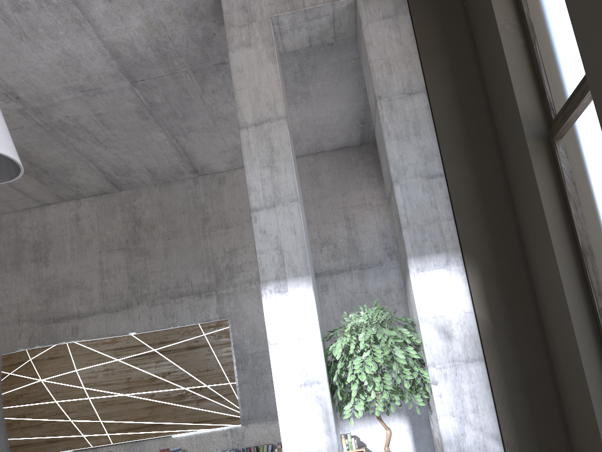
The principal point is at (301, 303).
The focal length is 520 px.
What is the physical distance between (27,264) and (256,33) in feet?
18.2

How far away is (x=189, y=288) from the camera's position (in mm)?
7658

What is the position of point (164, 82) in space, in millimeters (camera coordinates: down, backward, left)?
(-2421, -5651, 1498)

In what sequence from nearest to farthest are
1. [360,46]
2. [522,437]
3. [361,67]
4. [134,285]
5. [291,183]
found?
[522,437] < [291,183] < [360,46] < [361,67] < [134,285]

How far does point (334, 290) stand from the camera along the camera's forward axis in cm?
741

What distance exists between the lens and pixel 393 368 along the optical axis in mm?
3690

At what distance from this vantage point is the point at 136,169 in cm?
746

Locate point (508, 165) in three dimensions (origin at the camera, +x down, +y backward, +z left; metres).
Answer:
(-1.04, -3.86, -1.55)

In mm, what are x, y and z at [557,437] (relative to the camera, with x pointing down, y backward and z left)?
(929, -3581, -1779)

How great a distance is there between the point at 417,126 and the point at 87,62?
3404 millimetres

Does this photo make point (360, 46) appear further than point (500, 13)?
Yes

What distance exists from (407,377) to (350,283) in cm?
377

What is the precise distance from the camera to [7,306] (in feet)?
26.0

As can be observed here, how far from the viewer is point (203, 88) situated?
5.85 meters

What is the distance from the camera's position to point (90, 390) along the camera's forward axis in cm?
732

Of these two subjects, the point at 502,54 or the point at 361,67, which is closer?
the point at 502,54

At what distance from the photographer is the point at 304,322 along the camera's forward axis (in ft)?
12.9

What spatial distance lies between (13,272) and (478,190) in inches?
281

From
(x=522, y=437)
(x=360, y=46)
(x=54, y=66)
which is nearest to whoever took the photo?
(x=522, y=437)

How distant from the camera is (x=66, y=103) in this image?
18.9 feet

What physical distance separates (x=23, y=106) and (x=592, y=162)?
221 inches

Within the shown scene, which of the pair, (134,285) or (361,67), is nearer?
(361,67)

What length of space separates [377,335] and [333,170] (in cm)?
448
